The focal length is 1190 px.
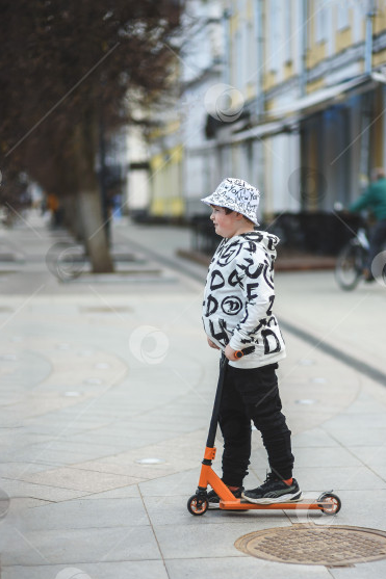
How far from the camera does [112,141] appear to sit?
36940 millimetres

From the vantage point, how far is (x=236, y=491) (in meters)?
5.79

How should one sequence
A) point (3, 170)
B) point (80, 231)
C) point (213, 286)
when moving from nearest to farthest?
point (213, 286) < point (3, 170) < point (80, 231)

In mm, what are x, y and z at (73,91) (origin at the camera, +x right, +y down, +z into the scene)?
(-1685, -2785, 16800)

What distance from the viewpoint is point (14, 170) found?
16.9m

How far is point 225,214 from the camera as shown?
555 centimetres

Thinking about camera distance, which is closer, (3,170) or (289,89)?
(3,170)

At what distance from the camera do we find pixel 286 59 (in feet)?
114

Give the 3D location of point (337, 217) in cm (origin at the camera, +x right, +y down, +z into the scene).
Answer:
(294, -146, 2416)

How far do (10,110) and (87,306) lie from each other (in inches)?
139

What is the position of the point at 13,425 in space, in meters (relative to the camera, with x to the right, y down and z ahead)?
(-1.16, 0.88, 7.71)

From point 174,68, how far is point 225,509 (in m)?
19.0

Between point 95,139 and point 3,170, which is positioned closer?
point 3,170

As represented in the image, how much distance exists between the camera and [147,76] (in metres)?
19.0

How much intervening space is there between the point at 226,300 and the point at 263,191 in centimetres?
3178

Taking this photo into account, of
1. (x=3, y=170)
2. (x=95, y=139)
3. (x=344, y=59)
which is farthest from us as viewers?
(x=344, y=59)

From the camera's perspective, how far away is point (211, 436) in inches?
221

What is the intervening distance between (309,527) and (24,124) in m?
11.7

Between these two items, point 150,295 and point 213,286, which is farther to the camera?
point 150,295

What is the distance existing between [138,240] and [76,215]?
15.7 feet

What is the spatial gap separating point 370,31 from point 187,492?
21.1 m

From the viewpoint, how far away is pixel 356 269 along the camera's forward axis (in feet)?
57.4

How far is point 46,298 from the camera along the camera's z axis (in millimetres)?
17124
